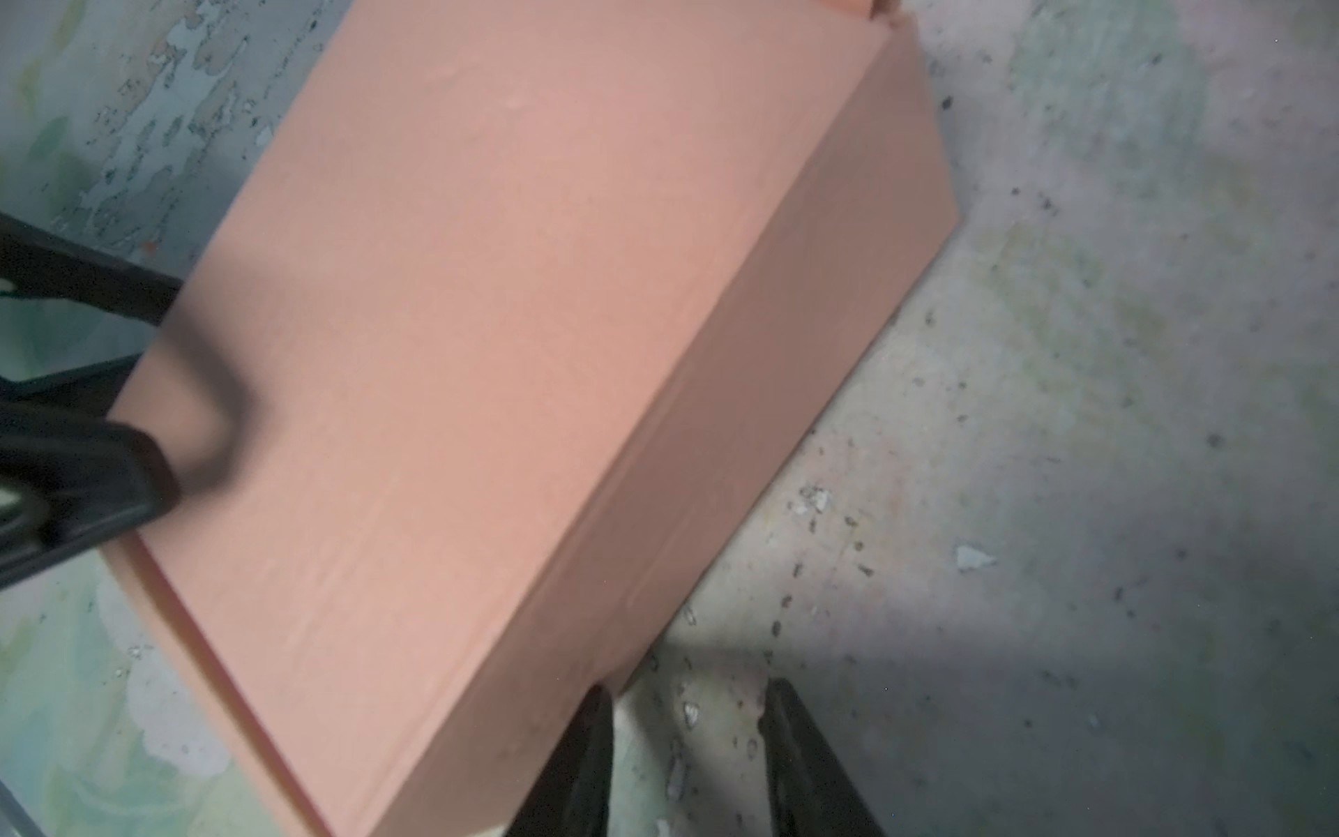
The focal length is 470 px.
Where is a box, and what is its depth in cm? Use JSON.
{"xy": [583, 228], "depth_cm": 7.7}
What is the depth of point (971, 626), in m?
0.091
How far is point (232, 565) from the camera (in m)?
0.086
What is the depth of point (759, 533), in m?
0.103
